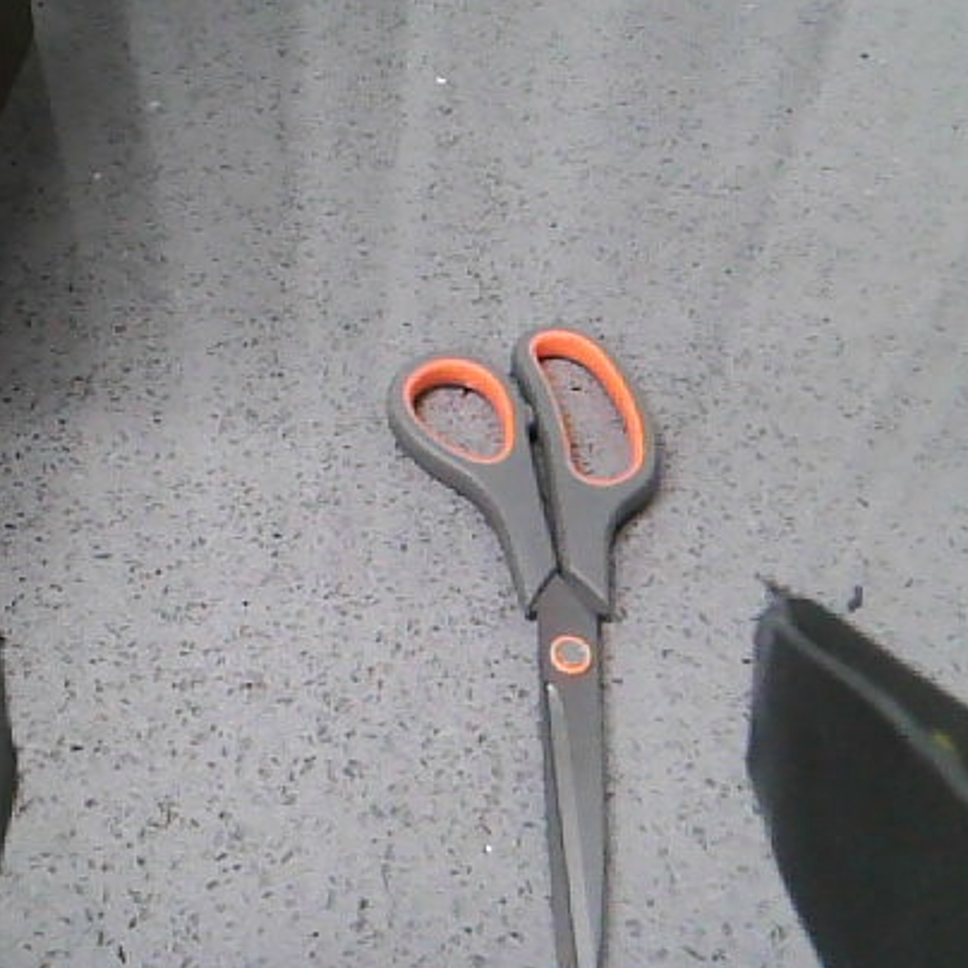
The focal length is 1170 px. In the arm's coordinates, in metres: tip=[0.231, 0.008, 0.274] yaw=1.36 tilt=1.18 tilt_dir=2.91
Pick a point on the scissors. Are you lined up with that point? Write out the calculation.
Scissors: pixel (552, 540)
Where the gripper would land if lowered straight down: below the image
Gap right in the image ≈ 0.051 m
Gap up in the image ≈ 0.134 m
Image right, in the arm's axes = (cos(yaw), sin(yaw)) = (cos(1.36), sin(1.36)) = (0.209, 0.978)
Image up, in the arm's axes = (-sin(yaw), cos(yaw)) = (-0.978, 0.209)
Move = gap right · image right + gap up · image up = 0.051 · (0.209, 0.978) + 0.134 · (-0.978, 0.209) = (-0.120, 0.078) m
Goal = tip + move = (0.231, 0.008) + (-0.120, 0.078) = (0.111, 0.086) m
Distance to move = √((-0.120)² + 0.078²) = 0.143 m
Lined up (within 0.02 m)? 0.143 ≥ 0.02, so no
